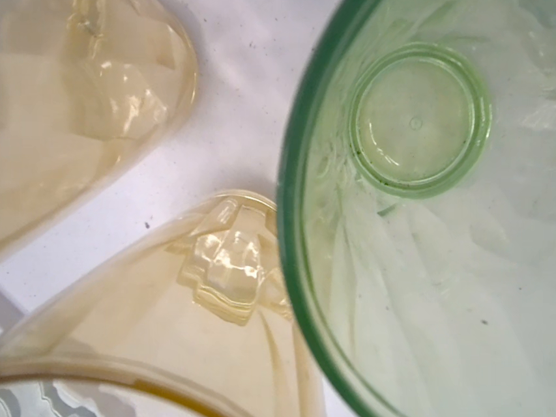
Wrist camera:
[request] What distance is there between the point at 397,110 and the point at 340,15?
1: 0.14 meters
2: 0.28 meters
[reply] 1
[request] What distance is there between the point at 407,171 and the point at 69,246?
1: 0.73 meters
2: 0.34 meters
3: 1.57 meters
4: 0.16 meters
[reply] 4
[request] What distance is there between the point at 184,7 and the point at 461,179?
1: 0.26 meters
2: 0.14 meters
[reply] 2
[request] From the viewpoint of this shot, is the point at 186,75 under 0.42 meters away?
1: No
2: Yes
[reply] 2
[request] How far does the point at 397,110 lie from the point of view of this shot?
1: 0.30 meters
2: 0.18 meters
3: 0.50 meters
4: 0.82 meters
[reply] 2
